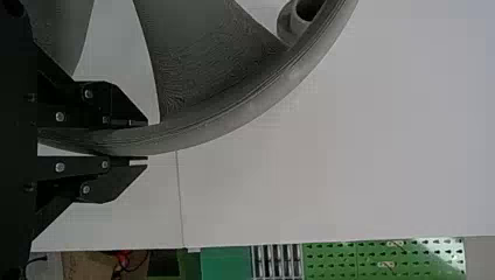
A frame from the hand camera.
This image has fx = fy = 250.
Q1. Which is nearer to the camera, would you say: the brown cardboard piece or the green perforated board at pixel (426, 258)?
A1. brown cardboard piece

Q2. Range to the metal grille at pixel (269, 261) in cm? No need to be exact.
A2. 108

